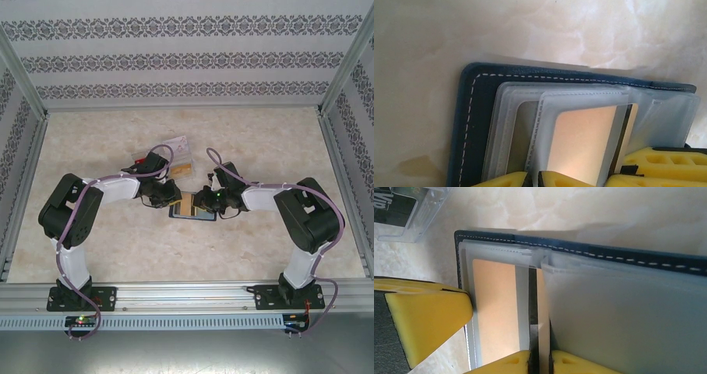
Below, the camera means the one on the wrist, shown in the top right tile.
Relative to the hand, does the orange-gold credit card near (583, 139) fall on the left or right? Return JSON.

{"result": "right"}

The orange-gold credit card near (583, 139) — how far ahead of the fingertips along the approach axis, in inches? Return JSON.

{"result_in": 0.6}

